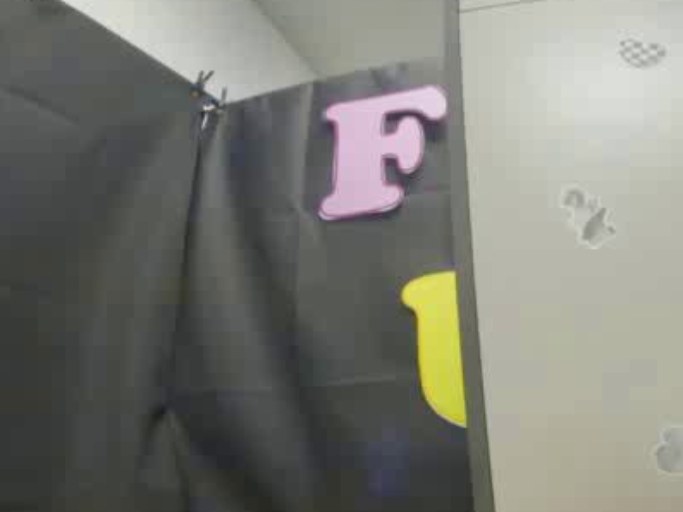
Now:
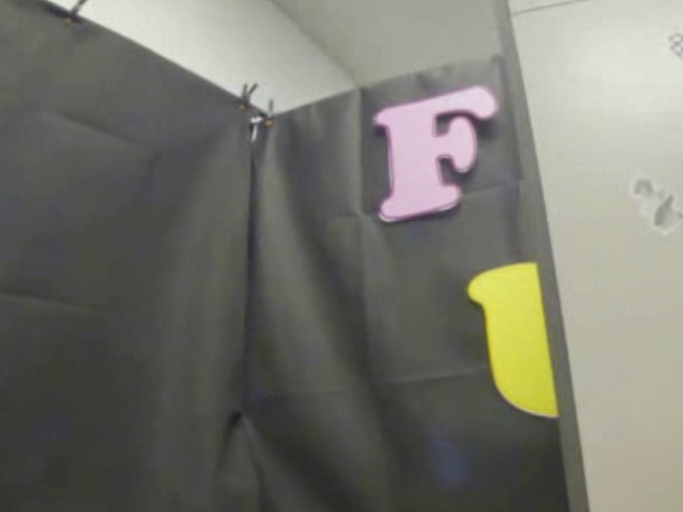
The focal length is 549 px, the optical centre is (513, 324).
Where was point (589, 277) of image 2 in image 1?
[508, 288]
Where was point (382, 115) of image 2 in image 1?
[332, 110]
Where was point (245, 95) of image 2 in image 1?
[199, 82]
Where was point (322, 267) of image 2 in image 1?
[257, 262]
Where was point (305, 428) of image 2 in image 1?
[229, 427]
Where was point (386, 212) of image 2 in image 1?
[326, 209]
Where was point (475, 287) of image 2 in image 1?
[409, 292]
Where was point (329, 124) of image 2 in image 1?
[278, 116]
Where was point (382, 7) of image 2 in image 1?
[351, 2]
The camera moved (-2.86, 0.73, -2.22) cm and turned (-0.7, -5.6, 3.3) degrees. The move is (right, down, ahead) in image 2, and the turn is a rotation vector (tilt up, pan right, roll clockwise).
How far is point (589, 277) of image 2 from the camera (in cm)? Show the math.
Same point in image 1: (508, 288)
Lens distortion: small
Corrected for the turn = (508, 288) rotated by (0.7, 5.6, -3.3) degrees = (560, 280)
Shift in x = 560 - 589 = -29 px
Pixels from centre = 560 - 513 = 47 px
Depth = (focal length · move right - pixels from centre · move ahead) / shift = (549 · (-2.86) - 47 · (-2.22)) / (-29) = (-1570.14 - (-104.34)) / (-29) = -1465.8 / (-29) = 50.5 cm
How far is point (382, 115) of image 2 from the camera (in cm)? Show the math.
Same point in image 1: (332, 110)
Lens distortion: too large to triangulate
Estimated depth ≈ 117.2 cm
